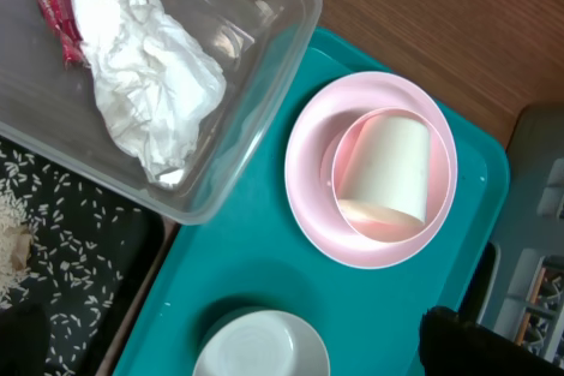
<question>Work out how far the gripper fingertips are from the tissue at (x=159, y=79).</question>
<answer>around 23.8cm</answer>
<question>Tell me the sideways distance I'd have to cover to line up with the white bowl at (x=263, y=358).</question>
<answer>2.6cm to the right</answer>
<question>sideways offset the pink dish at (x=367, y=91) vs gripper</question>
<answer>12.7cm to the right</answer>
